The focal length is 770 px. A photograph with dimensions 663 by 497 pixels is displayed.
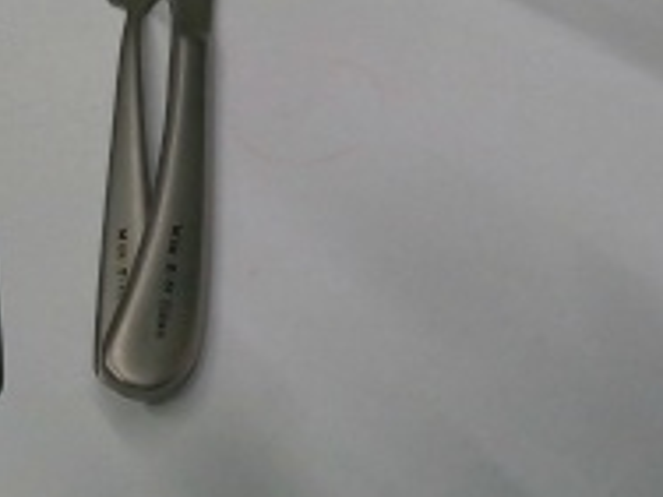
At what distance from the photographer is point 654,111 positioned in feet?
0.595

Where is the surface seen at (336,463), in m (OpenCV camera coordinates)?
(0.001, 0.039, 0.142)

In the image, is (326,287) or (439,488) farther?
(326,287)

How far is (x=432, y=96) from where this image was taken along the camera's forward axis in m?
0.193

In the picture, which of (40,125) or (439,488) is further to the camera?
(40,125)

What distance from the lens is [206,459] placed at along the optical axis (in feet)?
0.476

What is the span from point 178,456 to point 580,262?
8.9 cm

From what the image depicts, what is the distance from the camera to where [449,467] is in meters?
0.139

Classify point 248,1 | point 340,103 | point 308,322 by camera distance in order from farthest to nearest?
point 248,1 → point 340,103 → point 308,322

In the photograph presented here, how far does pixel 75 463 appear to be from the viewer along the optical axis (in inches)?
5.79

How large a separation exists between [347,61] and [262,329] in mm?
82

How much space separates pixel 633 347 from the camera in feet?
0.487

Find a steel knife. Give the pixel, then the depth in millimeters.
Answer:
[181, 118], 193 millimeters

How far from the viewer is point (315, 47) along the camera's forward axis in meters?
0.209

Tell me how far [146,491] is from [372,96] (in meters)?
0.108

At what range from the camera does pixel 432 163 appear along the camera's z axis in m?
0.180

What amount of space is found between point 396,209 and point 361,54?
0.054 metres

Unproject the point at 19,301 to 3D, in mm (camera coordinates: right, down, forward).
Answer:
(-71, 12, 171)
